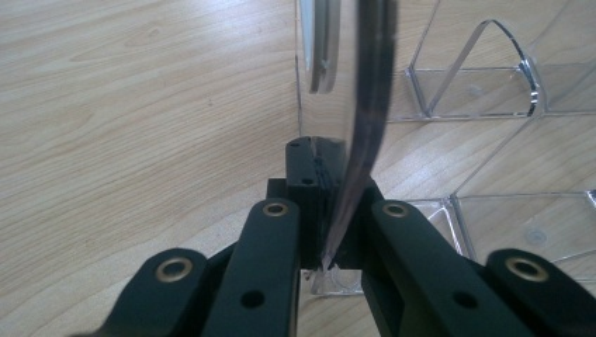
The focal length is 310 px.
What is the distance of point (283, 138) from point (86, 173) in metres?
0.118

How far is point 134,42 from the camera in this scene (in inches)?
9.16

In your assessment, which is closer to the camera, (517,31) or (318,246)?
(318,246)

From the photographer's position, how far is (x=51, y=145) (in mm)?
188

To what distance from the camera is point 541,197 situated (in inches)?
6.69

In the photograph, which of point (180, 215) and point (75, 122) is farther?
point (75, 122)

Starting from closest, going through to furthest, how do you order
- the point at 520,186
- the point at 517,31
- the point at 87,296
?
the point at 87,296
the point at 520,186
the point at 517,31

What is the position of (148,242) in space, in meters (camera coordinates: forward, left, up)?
(0.158, 0.078, -0.038)

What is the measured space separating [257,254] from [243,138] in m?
0.135

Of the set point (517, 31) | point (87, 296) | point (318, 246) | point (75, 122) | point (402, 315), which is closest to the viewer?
point (402, 315)

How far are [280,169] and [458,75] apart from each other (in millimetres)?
146

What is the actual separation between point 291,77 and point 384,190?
102 mm

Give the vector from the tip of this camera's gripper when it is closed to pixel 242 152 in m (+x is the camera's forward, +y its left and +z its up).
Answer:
(0.077, 0.038, 0.005)

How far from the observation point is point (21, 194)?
172 millimetres

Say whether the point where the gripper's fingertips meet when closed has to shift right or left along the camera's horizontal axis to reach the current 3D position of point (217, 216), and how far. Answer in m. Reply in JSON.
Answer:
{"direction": "left", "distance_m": 0.048}

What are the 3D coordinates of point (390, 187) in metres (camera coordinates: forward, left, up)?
(0.173, -0.052, -0.011)

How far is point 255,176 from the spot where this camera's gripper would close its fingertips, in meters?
0.076

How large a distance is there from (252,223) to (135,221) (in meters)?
0.120

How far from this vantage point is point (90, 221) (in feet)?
0.538

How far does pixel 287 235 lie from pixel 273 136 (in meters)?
0.127

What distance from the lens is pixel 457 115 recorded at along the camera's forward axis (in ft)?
0.648

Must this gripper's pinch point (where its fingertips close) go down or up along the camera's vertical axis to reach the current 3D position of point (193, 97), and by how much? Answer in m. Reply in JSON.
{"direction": "up", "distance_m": 0.043}

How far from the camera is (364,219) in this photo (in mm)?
82

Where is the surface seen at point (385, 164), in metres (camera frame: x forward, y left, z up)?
(0.180, -0.052, 0.002)

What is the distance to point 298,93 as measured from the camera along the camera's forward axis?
0.676 feet

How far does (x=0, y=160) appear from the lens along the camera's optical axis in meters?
0.183
